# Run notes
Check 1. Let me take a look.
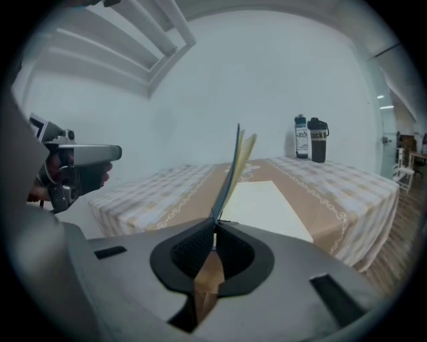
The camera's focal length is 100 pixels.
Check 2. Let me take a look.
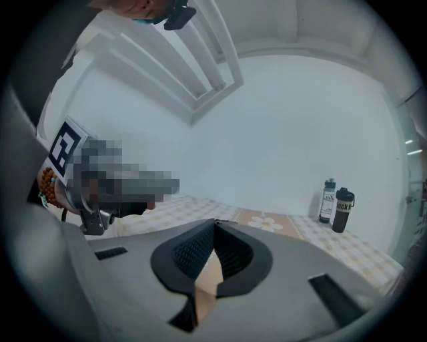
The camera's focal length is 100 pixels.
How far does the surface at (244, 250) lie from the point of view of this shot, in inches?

2.4 inches

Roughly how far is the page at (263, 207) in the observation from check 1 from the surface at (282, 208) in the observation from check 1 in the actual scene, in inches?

1.4 inches

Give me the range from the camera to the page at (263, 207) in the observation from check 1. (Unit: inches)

7.0 inches

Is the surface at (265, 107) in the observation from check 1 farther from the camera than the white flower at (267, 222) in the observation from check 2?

yep

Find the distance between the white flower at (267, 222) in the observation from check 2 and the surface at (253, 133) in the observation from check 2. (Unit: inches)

23.7 inches

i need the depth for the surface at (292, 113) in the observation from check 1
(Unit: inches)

20.2 inches

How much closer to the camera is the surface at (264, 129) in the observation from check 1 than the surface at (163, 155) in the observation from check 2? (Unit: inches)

5.6 inches

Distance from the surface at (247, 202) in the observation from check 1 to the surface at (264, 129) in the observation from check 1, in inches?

22.4 inches

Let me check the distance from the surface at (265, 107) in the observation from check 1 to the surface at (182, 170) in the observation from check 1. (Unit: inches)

27.6 inches

